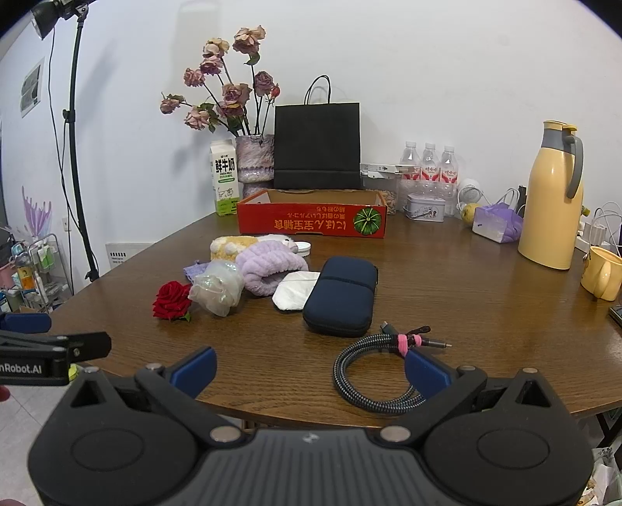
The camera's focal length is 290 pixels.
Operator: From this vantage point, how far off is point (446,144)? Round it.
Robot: 78 cm
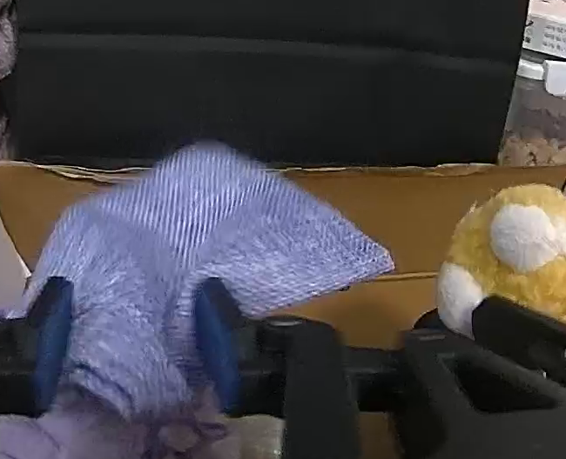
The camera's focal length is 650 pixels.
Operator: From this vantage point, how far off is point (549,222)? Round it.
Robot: 18 cm
